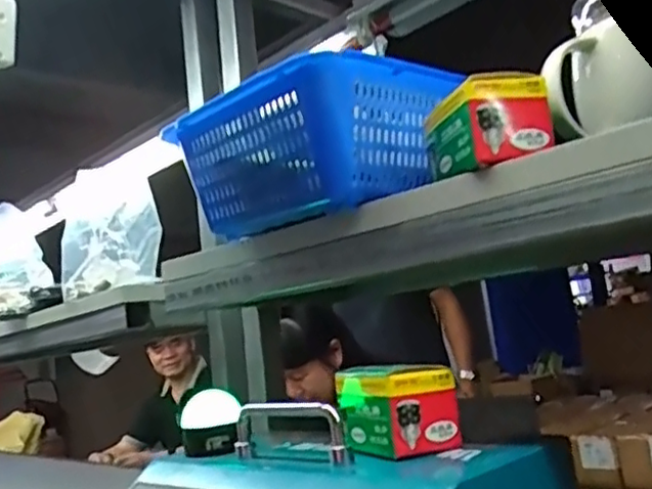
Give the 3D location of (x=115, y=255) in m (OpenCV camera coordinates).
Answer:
(-0.280, 0.014, 0.907)

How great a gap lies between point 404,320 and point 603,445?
66.8 centimetres

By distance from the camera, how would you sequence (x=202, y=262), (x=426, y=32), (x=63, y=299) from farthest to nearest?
(x=426, y=32), (x=63, y=299), (x=202, y=262)

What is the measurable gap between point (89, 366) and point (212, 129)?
1157mm

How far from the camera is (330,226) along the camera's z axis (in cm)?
49.5

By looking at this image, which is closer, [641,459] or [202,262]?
[202,262]

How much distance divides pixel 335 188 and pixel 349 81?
0.235 feet

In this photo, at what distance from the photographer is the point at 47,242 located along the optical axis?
2.004m

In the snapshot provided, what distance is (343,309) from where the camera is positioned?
1.858 m

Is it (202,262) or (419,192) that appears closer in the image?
(419,192)

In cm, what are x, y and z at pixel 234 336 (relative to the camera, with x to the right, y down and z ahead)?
(-10.2, 10.2, 76.3)

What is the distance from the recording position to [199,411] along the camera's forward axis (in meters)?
0.552

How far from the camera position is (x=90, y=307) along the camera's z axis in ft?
2.708

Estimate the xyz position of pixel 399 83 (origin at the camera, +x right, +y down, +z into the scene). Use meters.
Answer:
(0.052, -0.113, 0.478)

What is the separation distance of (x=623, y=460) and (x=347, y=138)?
1.783 meters

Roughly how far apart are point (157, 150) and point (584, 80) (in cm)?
120.6

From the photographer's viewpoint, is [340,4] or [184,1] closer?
[184,1]

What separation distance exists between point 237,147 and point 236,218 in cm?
5.6

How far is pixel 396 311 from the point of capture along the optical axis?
6.891ft

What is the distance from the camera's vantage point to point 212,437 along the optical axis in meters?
0.537

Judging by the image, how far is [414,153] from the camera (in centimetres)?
49.4

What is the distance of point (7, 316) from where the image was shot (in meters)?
0.982

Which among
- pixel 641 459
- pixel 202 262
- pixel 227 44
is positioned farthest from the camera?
pixel 641 459
